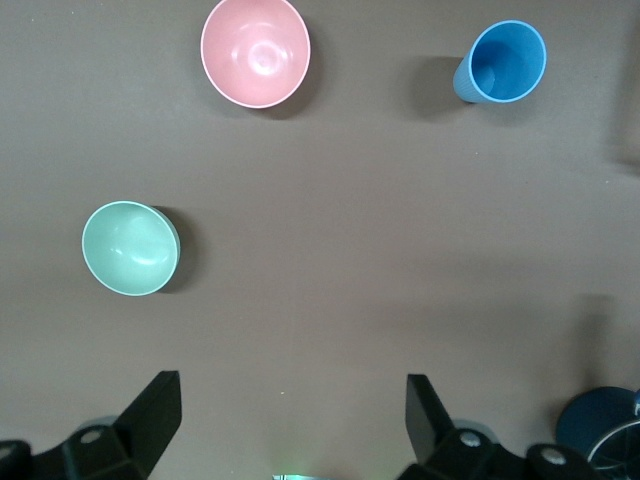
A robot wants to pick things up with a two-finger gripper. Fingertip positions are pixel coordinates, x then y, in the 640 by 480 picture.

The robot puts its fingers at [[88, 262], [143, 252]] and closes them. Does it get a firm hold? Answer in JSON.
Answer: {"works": true}

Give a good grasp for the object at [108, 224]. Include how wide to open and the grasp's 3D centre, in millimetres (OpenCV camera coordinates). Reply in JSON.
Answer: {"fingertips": [[127, 188], [142, 248]], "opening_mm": 88, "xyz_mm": [-270, -32, 556]}

